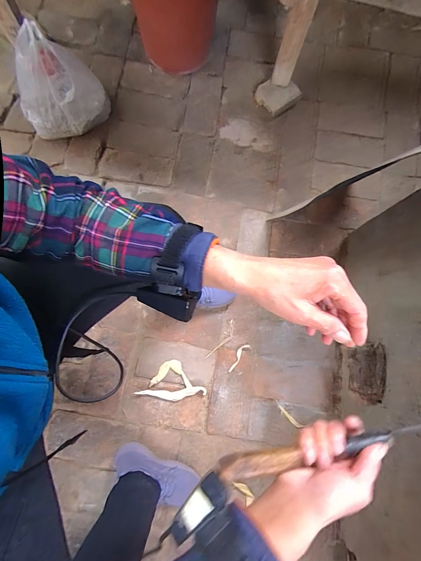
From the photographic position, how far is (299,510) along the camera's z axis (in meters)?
0.265

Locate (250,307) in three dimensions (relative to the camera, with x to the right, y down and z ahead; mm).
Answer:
(123, 84, 837)

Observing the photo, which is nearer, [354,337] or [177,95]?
[354,337]

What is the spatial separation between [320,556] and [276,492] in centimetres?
66.8

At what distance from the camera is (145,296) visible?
1.089ft

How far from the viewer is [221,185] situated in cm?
93.4

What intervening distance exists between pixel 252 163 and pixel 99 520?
3.439ft

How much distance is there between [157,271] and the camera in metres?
0.292

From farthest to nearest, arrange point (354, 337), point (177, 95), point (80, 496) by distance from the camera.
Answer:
point (177, 95)
point (80, 496)
point (354, 337)

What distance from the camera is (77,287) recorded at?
1.191ft

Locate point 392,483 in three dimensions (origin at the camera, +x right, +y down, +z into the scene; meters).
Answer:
(0.367, 0.409, 0.547)

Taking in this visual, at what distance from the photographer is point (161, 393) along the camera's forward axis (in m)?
0.758

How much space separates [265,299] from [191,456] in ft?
2.234

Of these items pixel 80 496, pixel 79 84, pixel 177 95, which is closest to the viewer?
pixel 80 496

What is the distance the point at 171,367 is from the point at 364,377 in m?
0.499

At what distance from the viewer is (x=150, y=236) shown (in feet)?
0.938

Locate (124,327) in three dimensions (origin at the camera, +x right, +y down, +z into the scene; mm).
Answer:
(-255, 141, 806)

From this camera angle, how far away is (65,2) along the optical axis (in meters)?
1.056

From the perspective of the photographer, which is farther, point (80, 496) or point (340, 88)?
point (340, 88)

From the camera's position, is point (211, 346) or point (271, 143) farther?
point (271, 143)

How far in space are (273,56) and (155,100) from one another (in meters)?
0.445

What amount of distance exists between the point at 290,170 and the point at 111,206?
32.93 inches

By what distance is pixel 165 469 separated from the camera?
686mm
